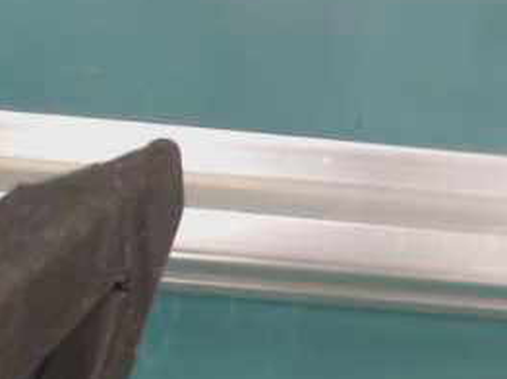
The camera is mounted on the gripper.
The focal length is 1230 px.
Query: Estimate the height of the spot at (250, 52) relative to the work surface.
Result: ~0.0 centimetres
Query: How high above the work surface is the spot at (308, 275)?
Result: ~2.3 centimetres
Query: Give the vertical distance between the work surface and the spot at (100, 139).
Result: ~2.9 centimetres
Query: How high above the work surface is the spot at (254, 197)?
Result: ~2.5 centimetres
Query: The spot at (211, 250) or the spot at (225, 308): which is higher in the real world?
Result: the spot at (211, 250)
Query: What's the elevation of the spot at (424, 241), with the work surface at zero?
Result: ~2.8 centimetres
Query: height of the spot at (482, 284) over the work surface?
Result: ~2.7 centimetres
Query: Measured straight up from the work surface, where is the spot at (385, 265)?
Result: ~2.8 centimetres
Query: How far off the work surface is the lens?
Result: ~27.6 centimetres
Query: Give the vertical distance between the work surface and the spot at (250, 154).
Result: ~2.8 centimetres
